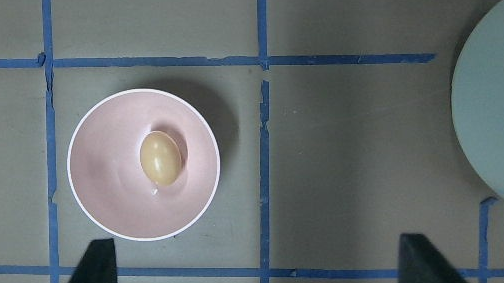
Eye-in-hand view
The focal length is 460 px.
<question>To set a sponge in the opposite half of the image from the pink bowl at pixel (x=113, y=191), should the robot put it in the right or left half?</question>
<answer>right</answer>
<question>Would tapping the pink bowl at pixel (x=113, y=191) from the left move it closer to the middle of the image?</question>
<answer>yes</answer>
